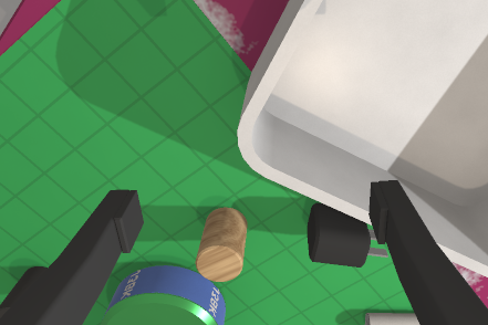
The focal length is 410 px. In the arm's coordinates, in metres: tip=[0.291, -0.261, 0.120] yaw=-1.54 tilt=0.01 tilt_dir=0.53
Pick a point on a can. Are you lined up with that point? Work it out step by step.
Can: pixel (164, 322)
Spot straight below the gripper: (267, 76)
Gap right in the picture ≈ -0.077 m
Gap up in the picture ≈ -0.163 m
Picture right, in the arm's axes = (cos(yaw), sin(yaw)) = (cos(-1.54), sin(-1.54)) = (0.031, -1.000)
Picture up, in the arm's axes = (-sin(yaw), cos(yaw)) = (1.000, 0.031)
Move = gap right × picture right + gap up × picture up = -0.077 × (0.031, -1.000) + (-0.163) × (1.000, 0.031) = (-0.165, 0.072) m
Goal = tip + move = (0.291, -0.261) + (-0.165, 0.072) = (0.126, -0.189) m
Length of the move = √((-0.165)² + 0.072²) = 0.180 m
Lined up (within 0.02 m)? 0.180 ≥ 0.02, so no
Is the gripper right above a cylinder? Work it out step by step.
Cylinder: pixel (222, 245)
Spot straight below the gripper: (267, 76)
Gap right in the picture ≈ -0.030 m
Gap up in the picture ≈ -0.095 m
Picture right, in the arm's axes = (cos(yaw), sin(yaw)) = (cos(-1.54), sin(-1.54)) = (0.031, -1.000)
Picture up, in the arm's axes = (-sin(yaw), cos(yaw)) = (1.000, 0.031)
Move = gap right × picture right + gap up × picture up = -0.030 × (0.031, -1.000) + (-0.095) × (1.000, 0.031) = (-0.096, 0.027) m
Goal = tip + move = (0.291, -0.261) + (-0.096, 0.027) = (0.195, -0.234) m
Length of the move = √((-0.096)² + 0.027²) = 0.100 m
Lined up (within 0.02 m)? 0.100 ≥ 0.02, so no
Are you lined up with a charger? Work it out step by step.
Charger: pixel (339, 238)
Spot straight below the gripper: (267, 76)
Gap right in the picture ≈ 0.041 m
Gap up in the picture ≈ -0.094 m
Picture right, in the arm's axes = (cos(yaw), sin(yaw)) = (cos(-1.54), sin(-1.54)) = (0.031, -1.000)
Picture up, in the arm's axes = (-sin(yaw), cos(yaw)) = (1.000, 0.031)
Move = gap right × picture right + gap up × picture up = 0.041 × (0.031, -1.000) + (-0.094) × (1.000, 0.031) = (-0.093, -0.044) m
Goal = tip + move = (0.291, -0.261) + (-0.093, -0.044) = (0.198, -0.305) m
Length of the move = √((-0.093)² + (-0.044)²) = 0.103 m
Lined up (within 0.02 m)? 0.103 ≥ 0.02, so no
